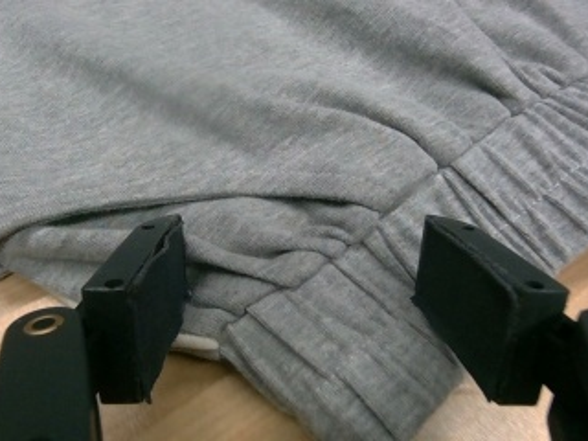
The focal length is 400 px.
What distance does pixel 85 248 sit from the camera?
0.090 metres

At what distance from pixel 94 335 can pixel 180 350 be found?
26mm

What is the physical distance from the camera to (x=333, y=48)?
0.471 ft

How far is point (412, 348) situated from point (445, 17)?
12.1 centimetres

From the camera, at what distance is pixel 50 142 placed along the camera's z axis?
0.109 meters

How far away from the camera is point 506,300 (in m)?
0.070

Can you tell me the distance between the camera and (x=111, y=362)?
0.211 feet

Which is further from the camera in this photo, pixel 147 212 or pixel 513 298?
pixel 147 212

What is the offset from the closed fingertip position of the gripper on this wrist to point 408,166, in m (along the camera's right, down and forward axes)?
(0.032, -0.023, 0.003)

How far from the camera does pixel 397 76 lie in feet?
0.465

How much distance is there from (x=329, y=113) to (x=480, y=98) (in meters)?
0.054

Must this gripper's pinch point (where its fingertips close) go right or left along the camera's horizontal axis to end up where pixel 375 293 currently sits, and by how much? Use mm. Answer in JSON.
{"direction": "right", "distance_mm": 19}

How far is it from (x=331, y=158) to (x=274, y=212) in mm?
25

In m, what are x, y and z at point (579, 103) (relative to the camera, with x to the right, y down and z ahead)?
(0.097, -0.040, 0.143)

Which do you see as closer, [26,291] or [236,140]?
[26,291]

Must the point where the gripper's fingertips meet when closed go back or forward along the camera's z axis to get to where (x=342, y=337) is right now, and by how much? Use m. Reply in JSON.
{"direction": "back", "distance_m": 0.024}

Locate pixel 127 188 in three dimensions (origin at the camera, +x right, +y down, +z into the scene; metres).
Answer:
(-0.043, -0.008, 0.101)

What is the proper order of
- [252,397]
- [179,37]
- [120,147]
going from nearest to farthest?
[252,397] → [120,147] → [179,37]

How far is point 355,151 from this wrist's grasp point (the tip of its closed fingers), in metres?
0.033

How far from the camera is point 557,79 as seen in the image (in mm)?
150

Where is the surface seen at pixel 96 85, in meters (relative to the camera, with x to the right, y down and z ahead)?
(-0.063, -0.043, 0.122)

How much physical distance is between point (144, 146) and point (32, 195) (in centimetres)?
3.2

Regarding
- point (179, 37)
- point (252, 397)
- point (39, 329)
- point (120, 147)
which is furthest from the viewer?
point (179, 37)

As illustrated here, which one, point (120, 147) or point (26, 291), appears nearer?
point (26, 291)

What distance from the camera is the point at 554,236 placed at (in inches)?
4.28

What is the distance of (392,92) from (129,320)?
111 mm

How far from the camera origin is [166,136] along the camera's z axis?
0.115 metres
